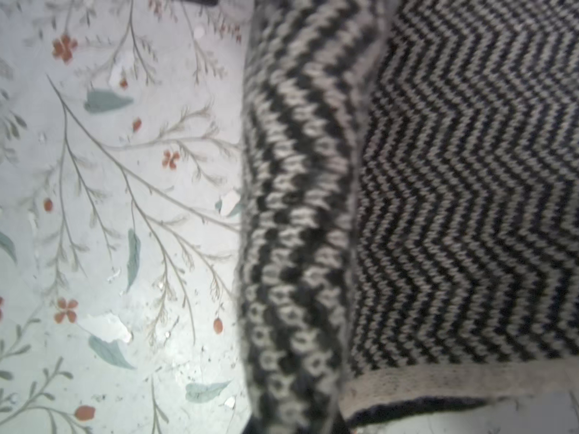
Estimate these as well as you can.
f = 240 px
Q1. From this vantage point, how far off is the point at column 184, row 401? I need it in cm.
A1. 14.2 cm

Q2. What depth would a depth sensor at the camera report for the point at column 194, row 85? I need it in cm.
A2. 16.9 cm

Q3. ok so the point at column 494, row 280 and the point at column 129, row 215, which one is further away from the camera in this shot
A3. the point at column 129, row 215

Q4. What depth would a depth sensor at the camera report for the point at column 460, row 249? I need it in cm.
A4. 13.7 cm

Q5. What is the depth value of the point at column 89, row 126? I need it in cm.
A5. 16.5 cm

